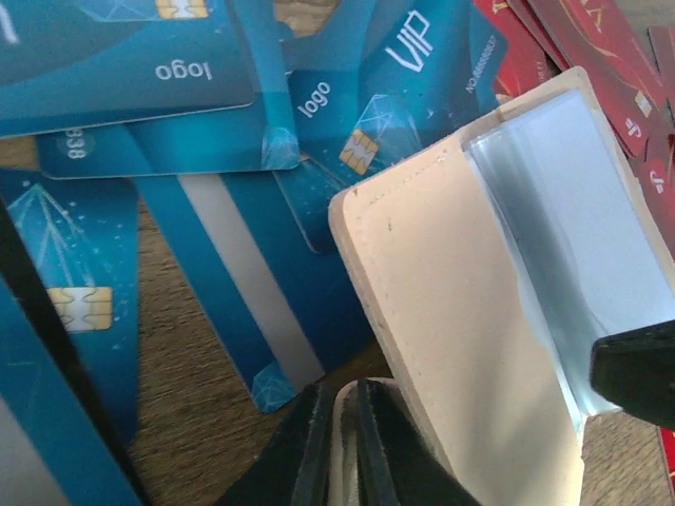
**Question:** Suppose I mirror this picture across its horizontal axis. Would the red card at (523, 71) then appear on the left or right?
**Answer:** right

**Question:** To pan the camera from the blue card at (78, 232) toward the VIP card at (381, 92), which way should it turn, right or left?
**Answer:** right

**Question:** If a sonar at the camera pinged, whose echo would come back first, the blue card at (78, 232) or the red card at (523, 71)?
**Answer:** the blue card

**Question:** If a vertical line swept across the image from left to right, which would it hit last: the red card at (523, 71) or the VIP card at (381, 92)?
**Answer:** the red card

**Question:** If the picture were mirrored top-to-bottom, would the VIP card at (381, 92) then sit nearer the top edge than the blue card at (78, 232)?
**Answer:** no

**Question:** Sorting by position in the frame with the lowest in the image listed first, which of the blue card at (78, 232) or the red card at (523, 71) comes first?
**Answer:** the blue card

